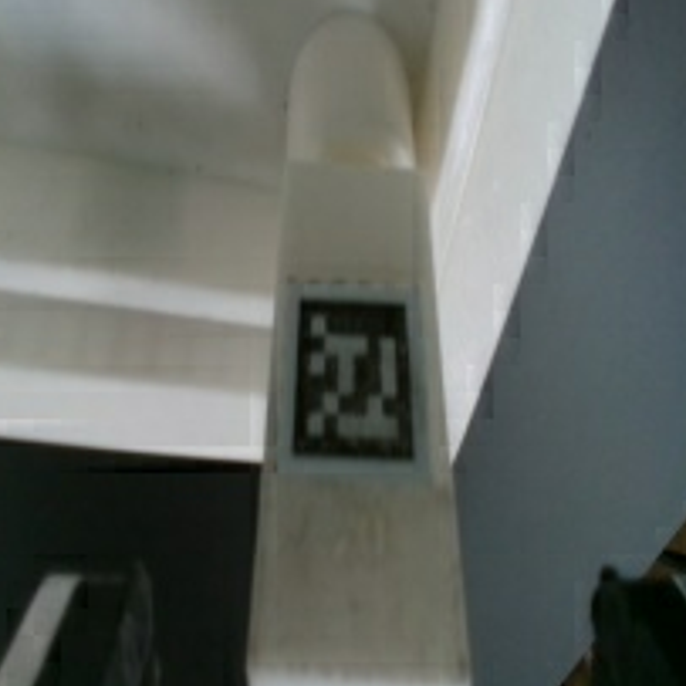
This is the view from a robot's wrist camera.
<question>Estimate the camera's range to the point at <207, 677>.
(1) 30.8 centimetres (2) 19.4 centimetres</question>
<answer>1</answer>
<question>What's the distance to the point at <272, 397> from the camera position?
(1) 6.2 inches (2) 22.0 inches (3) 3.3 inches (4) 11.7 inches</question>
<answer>3</answer>
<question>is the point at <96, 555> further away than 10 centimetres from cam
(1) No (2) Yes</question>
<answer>2</answer>
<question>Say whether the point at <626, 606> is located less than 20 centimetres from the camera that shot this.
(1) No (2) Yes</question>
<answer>2</answer>
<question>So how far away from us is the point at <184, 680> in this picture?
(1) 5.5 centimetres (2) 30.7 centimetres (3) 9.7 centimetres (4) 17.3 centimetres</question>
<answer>2</answer>
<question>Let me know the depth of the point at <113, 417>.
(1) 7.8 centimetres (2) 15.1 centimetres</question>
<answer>2</answer>
